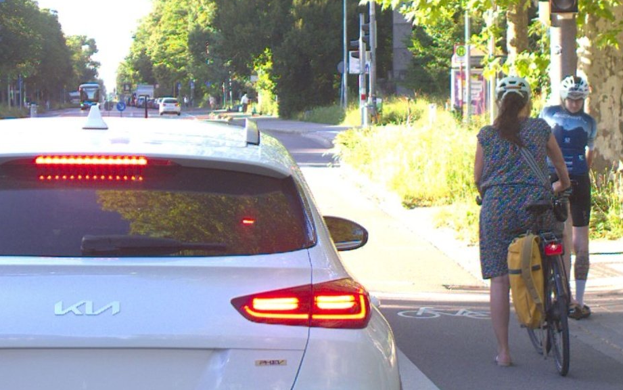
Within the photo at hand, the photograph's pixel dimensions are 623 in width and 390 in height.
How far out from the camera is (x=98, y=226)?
6.13 meters

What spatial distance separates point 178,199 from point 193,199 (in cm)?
6

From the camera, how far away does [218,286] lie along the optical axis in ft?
20.1

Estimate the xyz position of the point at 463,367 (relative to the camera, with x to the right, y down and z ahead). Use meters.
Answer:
(0.90, 1.02, 13.80)

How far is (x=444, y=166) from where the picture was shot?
110ft

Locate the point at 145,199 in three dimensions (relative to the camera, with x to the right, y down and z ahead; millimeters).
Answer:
(-463, 12, 6441)

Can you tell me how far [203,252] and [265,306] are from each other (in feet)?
0.72

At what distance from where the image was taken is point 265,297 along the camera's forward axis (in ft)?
20.5

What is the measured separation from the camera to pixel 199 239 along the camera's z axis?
621 centimetres

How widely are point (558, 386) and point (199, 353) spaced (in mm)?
7181

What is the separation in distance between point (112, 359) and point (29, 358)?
0.22 m

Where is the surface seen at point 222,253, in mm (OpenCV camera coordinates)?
(-241, 158, 6280)

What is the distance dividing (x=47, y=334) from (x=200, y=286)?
0.43m

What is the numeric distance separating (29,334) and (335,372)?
823 millimetres

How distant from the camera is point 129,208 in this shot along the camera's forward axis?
21.2 ft

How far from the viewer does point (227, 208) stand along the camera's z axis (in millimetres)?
6564

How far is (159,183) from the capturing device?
652 centimetres

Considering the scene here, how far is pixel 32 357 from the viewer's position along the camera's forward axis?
6.09m
